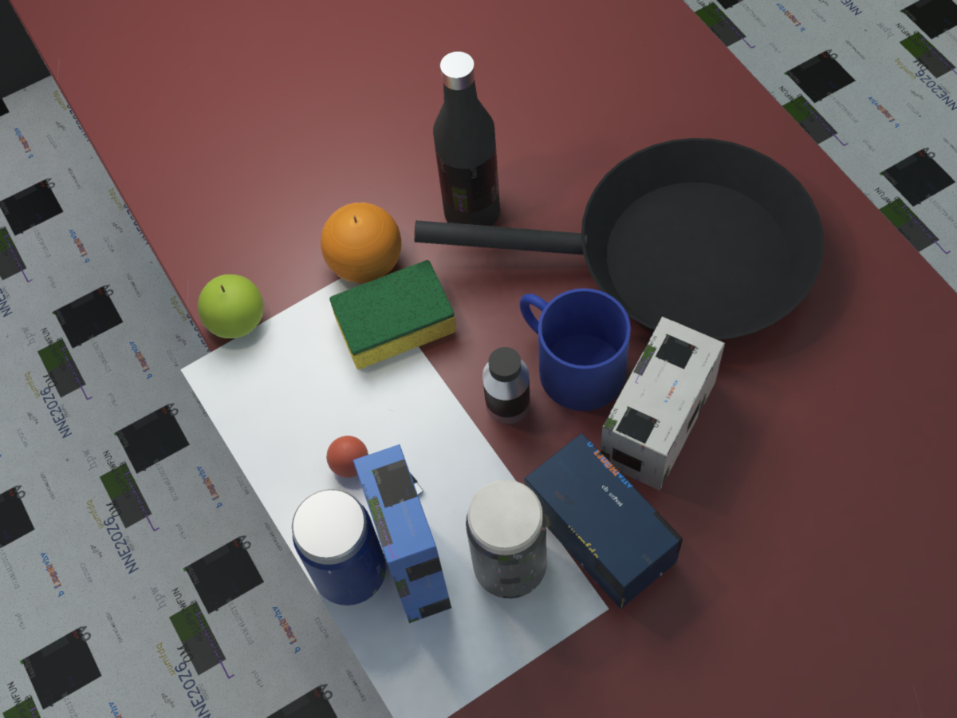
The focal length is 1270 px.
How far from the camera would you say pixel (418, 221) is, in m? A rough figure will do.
1.3
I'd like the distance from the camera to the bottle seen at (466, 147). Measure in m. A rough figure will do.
1.2
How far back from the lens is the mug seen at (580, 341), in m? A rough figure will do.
1.3
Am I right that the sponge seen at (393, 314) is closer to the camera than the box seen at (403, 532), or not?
No.
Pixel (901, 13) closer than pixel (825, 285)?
No.
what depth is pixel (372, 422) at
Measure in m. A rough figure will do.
1.2
